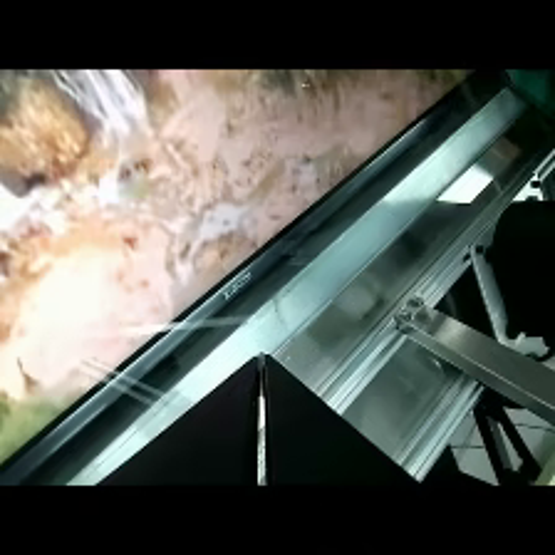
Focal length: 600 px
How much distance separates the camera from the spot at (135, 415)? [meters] around 0.392 m
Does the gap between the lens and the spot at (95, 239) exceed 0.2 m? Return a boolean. true
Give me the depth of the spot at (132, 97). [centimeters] around 36.7 cm
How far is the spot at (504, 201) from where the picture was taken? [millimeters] around 614 mm
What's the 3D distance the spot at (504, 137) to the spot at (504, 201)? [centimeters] around 7.3 cm
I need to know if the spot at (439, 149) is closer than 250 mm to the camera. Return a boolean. false
